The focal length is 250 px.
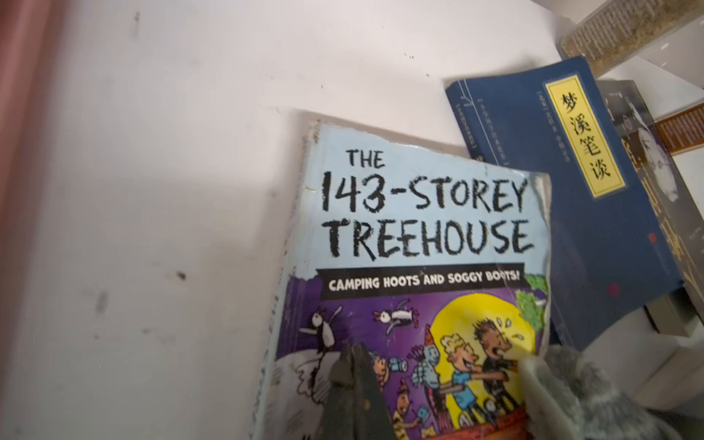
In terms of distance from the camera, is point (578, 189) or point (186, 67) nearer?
point (186, 67)

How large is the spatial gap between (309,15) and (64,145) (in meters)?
0.129

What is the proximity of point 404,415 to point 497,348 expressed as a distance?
2.29 inches

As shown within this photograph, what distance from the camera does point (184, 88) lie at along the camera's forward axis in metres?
0.112

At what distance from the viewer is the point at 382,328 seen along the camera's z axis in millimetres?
113

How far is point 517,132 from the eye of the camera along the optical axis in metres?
0.177

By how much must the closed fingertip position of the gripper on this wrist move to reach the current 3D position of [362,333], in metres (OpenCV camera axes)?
(0.005, -0.001, 0.015)

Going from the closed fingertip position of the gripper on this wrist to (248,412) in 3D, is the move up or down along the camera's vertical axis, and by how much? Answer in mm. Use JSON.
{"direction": "down", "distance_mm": 25}

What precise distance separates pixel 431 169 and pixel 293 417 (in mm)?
124

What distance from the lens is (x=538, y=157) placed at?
7.01 inches

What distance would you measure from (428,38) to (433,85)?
3.6 cm

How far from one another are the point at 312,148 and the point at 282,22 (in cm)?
7.4

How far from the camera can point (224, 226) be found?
0.353ft

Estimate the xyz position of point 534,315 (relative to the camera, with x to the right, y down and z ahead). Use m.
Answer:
(0.102, 0.052, 0.136)

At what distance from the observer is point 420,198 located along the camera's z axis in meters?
0.129

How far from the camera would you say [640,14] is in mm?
209

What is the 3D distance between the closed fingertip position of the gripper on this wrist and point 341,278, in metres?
0.030

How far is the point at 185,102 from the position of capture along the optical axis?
110 millimetres

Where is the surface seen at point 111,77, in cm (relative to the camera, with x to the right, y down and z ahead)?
(-10.0, -5.4, 10.3)

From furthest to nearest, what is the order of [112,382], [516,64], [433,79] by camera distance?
[516,64] > [433,79] > [112,382]

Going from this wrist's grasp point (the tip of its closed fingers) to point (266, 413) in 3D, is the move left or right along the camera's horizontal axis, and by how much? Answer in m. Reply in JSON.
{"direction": "left", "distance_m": 0.033}

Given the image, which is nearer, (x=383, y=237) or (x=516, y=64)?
(x=383, y=237)

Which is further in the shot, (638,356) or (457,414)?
(638,356)

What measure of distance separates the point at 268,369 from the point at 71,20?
15.7 centimetres

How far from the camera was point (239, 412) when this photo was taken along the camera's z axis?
0.327 feet

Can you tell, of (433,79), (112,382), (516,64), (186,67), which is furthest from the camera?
(516,64)

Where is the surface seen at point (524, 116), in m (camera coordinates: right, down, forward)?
(0.129, -0.070, 0.182)
